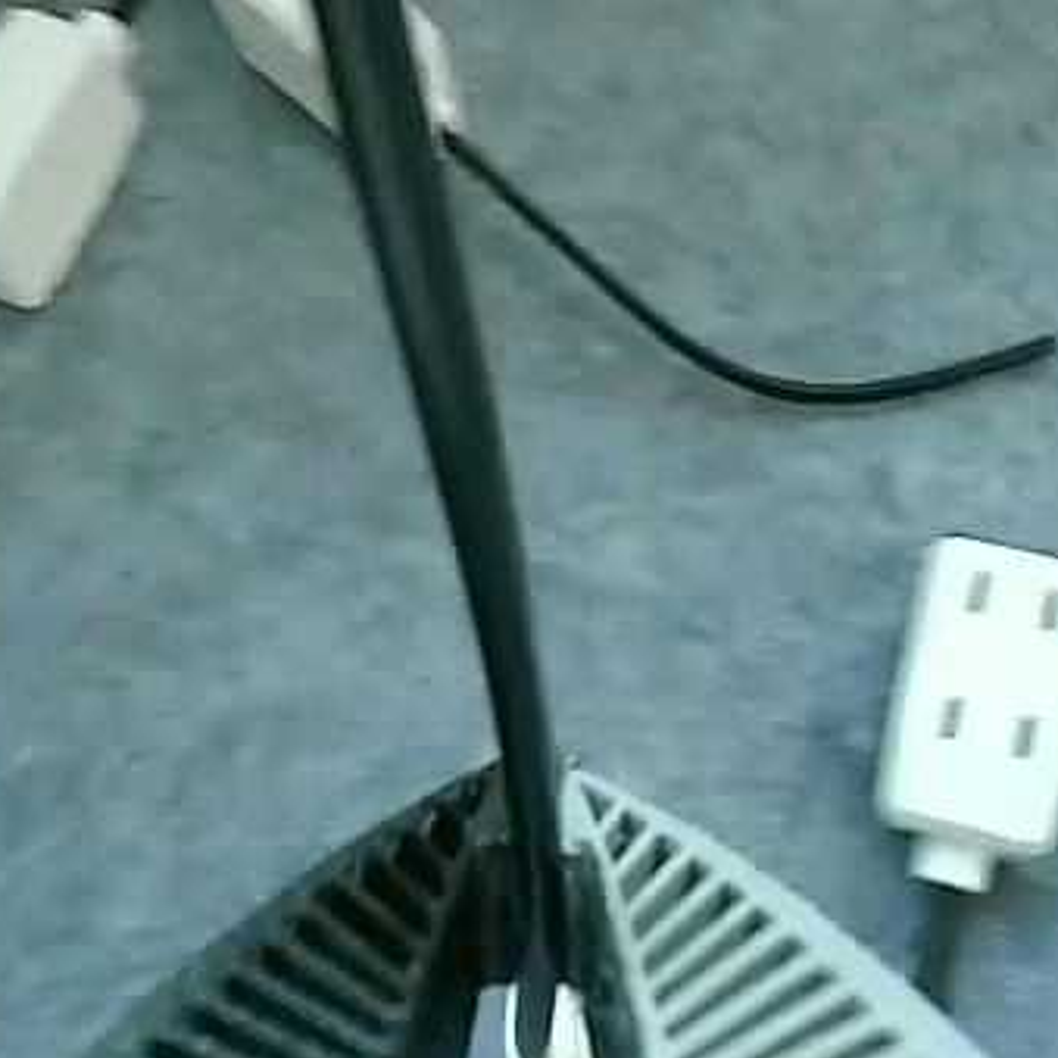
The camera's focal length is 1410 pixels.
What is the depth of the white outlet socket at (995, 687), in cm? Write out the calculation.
Actual size ≈ 5.7 cm
Edge pixels: (951, 888), (1026, 550)
Apparent size = √((1026 - 951)² + (888 - 550)²) = 346 px
Depth = focal length · actual size / apparent size = 1410 · 5.7 / 346 = 23.2 cm
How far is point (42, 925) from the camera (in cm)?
25.0
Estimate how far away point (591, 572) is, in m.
0.260
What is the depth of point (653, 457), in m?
0.265
